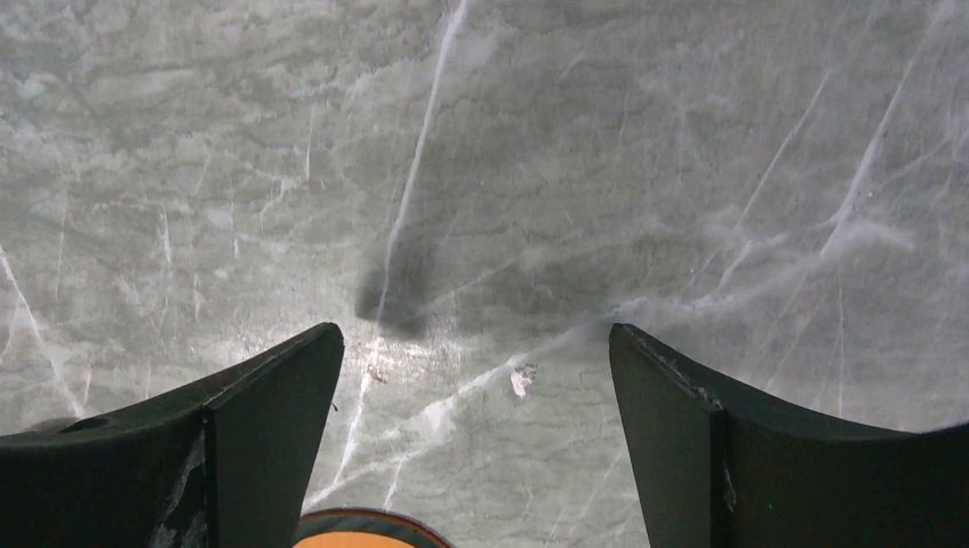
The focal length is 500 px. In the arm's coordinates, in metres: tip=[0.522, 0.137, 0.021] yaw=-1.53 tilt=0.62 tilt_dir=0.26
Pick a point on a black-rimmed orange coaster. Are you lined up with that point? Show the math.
Black-rimmed orange coaster: at (337, 522)
Where the gripper would land if lowered vertically: (479, 323)
Offset right in the image: about -0.054 m
Offset up in the image: about -0.083 m
Image right, in the arm's axes = (cos(yaw), sin(yaw)) = (cos(-1.53), sin(-1.53)) = (0.041, -0.999)
Image up, in the arm's axes = (-sin(yaw), cos(yaw)) = (0.999, 0.041)
Move = offset right * image right + offset up * image up = -0.054 * (0.041, -0.999) + (-0.083) * (0.999, 0.041) = (-0.085, 0.051) m
Goal = tip + move = (0.522, 0.137) + (-0.085, 0.051) = (0.437, 0.188) m
Length of the move = sqrt((-0.085)^2 + 0.051^2) = 0.099 m
Lined up (within 0.02 m)? 0.099 >= 0.02, so no
